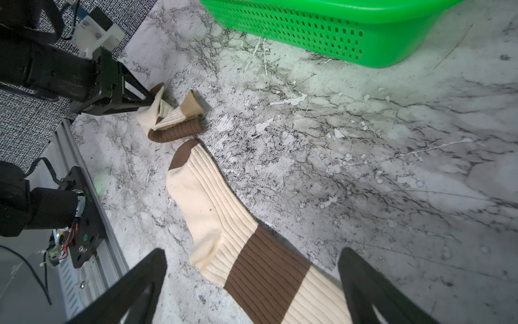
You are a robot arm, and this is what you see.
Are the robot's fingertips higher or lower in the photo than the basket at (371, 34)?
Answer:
lower
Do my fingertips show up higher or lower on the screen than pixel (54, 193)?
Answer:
lower
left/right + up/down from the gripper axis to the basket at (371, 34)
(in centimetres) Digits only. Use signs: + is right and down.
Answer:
10.1, -10.6
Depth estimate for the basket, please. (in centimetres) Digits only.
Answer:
15.5
